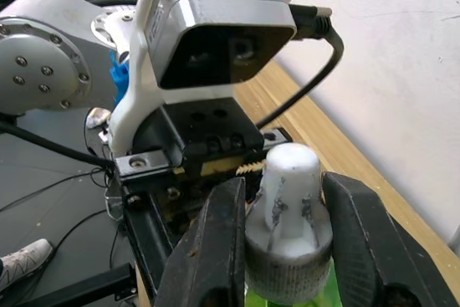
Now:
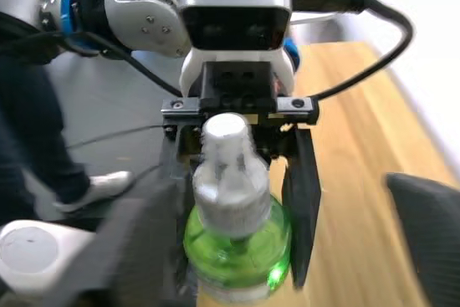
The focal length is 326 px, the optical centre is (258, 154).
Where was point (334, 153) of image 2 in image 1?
hidden
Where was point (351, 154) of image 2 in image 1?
hidden
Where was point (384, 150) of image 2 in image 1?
hidden
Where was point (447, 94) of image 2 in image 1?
[362, 106]
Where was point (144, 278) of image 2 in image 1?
on the gripper
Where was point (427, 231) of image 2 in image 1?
on the gripper
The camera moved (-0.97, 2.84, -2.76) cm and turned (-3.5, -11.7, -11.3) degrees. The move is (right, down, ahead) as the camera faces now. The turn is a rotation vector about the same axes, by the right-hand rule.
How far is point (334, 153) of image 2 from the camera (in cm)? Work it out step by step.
Same point in image 1: hidden, so can't triangulate
Estimated depth ≈ 42.2 cm
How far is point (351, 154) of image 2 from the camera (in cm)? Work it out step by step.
Same point in image 1: hidden, so can't triangulate
Estimated depth ≈ 41.9 cm
